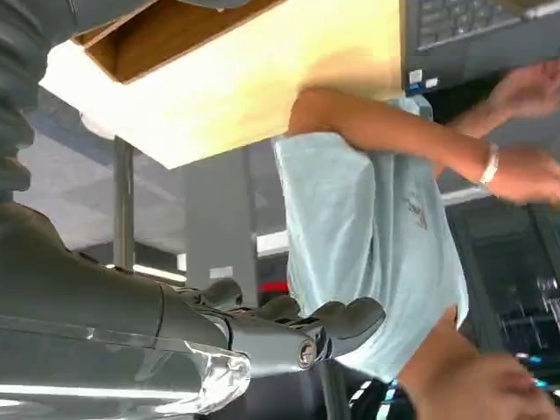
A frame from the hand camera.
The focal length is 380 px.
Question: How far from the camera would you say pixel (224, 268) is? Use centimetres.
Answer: The range from the camera to pixel (224, 268) is 108 centimetres.

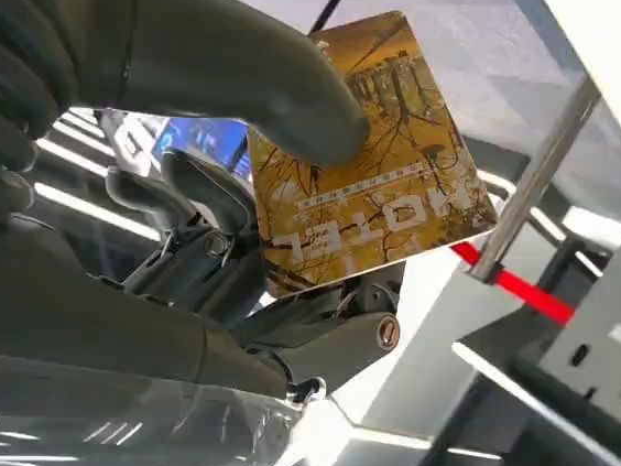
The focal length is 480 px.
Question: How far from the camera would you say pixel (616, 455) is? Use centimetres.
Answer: The range from the camera to pixel (616, 455) is 75 centimetres.

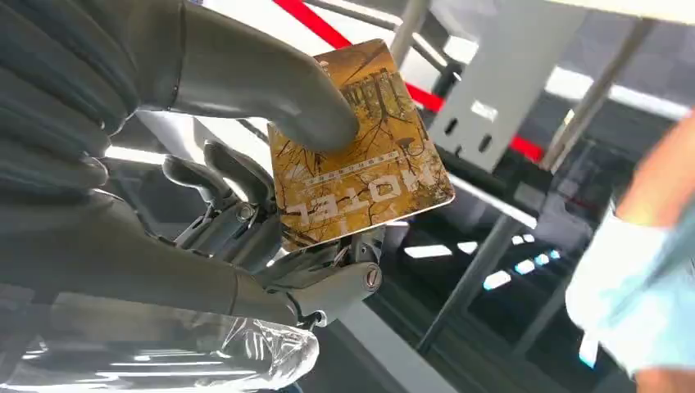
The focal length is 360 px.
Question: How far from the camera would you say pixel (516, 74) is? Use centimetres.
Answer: The range from the camera to pixel (516, 74) is 90 centimetres.

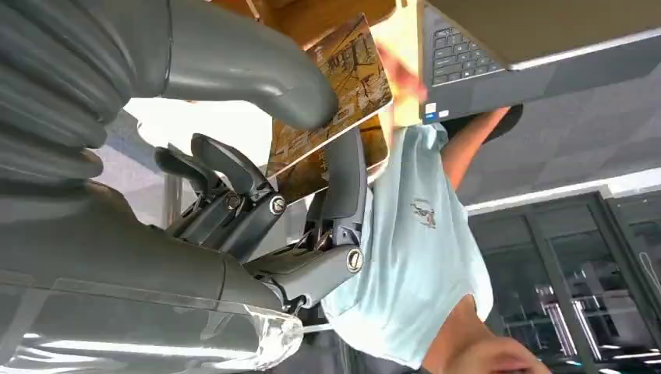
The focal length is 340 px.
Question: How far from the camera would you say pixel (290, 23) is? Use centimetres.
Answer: The range from the camera to pixel (290, 23) is 28 centimetres.

